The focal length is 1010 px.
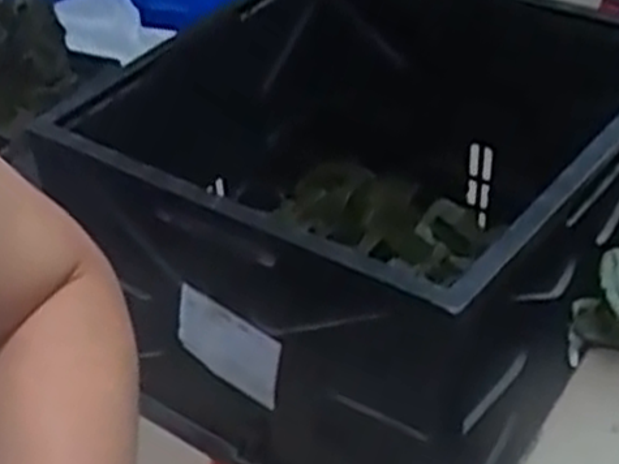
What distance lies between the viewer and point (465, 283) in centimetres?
68.2

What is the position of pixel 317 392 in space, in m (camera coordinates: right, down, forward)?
(0.006, 0.130, 0.814)

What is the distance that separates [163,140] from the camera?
3.651 feet

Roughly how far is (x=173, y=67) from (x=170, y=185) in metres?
0.308

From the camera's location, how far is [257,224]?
2.460ft

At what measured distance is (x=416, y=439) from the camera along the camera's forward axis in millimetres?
784

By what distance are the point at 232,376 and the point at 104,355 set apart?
0.518m

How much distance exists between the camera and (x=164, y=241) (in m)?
0.828

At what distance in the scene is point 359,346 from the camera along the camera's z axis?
2.458ft

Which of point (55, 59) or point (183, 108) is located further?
point (55, 59)

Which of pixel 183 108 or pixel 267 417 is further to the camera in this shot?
pixel 183 108

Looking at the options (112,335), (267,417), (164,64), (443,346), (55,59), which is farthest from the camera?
(55,59)

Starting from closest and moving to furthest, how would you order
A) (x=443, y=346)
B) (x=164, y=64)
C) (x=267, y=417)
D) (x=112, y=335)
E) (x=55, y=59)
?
(x=112, y=335), (x=443, y=346), (x=267, y=417), (x=164, y=64), (x=55, y=59)

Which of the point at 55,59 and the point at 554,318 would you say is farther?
the point at 55,59

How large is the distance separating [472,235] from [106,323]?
789 millimetres

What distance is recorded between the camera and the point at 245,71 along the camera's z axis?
1.013 m

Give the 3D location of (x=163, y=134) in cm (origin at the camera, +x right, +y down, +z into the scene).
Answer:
(-16.0, -10.6, 110.9)

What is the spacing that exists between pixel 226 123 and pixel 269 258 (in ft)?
1.124

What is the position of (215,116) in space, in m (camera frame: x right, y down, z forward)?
(-0.099, -0.121, 1.066)

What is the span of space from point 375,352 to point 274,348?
0.342ft

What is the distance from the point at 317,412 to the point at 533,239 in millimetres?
239

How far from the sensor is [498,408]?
0.773m

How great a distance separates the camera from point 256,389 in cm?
86.2
